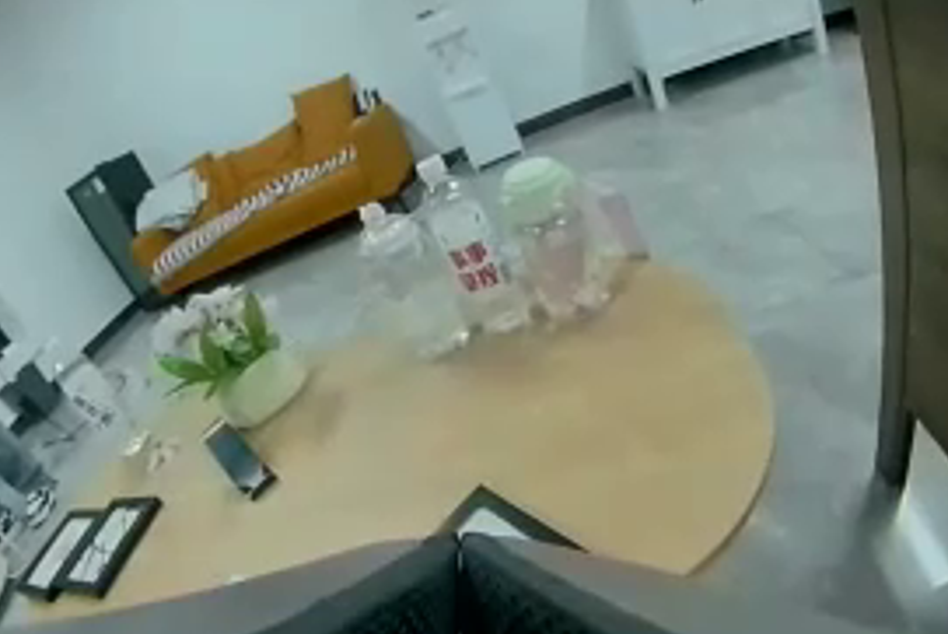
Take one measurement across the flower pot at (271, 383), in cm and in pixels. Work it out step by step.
Actual size: about 13.2 cm
Edges: (227, 420), (299, 359)
Size in pixels = sqrt((299 - 227)^2 + (420 - 359)^2) = 94 px
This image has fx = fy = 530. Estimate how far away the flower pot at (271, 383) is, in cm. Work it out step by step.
Depth = focal length * actual size / size in pixels = 530 * 13.2 / 94 = 74.4 cm
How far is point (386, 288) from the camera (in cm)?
61.3
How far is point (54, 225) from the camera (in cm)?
316.3
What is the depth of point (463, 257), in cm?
59.3
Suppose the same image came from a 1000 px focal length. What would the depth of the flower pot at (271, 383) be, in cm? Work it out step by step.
Depth = focal length * actual size / size in pixels = 1000 * 13.2 / 94 = 140.4 cm
